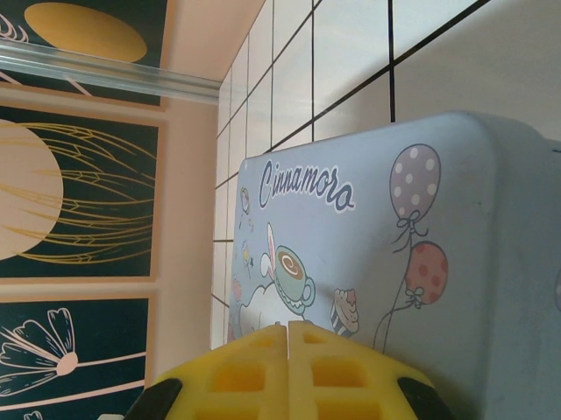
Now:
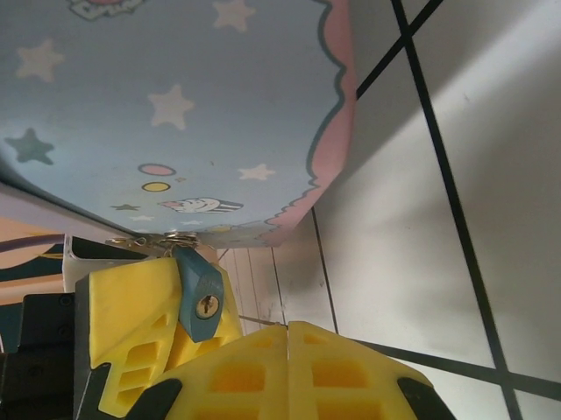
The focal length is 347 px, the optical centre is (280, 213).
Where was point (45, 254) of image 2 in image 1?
[24, 253]
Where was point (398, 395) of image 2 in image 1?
on the gripper
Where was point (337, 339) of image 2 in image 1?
on the gripper
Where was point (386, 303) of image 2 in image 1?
out of view
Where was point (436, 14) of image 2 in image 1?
out of view
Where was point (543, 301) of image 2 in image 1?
out of view
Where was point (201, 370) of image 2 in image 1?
on the gripper
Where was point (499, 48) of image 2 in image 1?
out of view
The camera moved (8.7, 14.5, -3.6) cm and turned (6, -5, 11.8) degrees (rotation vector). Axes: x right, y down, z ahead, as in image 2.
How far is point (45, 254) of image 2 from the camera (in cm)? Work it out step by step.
In image 1: (24, 253)
Lens distortion: small
Without the rotation = (24, 253) rotated by (-6, 5, -11.8) degrees = (79, 334)
Disparity in y = 334 − 254 = 80 px
Pixels from centre = 334 − 213 = 121 px
Depth = (focal length × move down − pixels from centre × move ahead) ÷ disparity = (347 × 14.5 − 121 × (-3.6)) ÷ 80 = (5031.5 − (-435.6)) ÷ 80 = 5467.1 ÷ 80 = 68.3 cm
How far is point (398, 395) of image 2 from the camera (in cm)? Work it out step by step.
In image 1: it moves with the camera, so can't triangulate
Depth by eye ≈ 5.7 cm
